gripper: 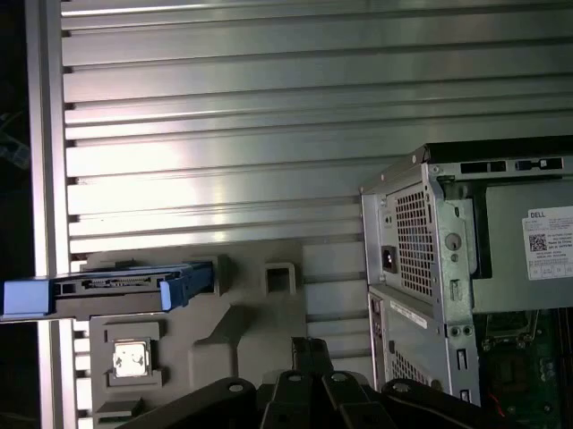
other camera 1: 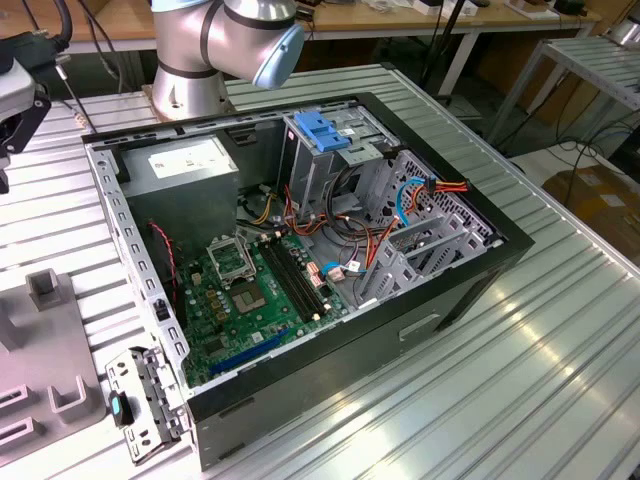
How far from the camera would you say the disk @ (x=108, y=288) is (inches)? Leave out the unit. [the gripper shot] 8.2
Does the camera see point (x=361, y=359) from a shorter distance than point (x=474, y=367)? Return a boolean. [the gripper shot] false
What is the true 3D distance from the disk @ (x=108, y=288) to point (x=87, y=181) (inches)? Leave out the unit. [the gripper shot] 8.0
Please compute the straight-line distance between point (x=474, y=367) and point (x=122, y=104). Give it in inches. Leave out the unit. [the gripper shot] 15.2
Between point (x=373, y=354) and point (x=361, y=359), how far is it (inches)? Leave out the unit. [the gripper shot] 0.9
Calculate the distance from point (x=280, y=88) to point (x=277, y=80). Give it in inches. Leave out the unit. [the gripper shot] 0.4
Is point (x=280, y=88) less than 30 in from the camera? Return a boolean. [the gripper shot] true
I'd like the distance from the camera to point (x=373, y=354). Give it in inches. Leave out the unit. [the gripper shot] 13.7
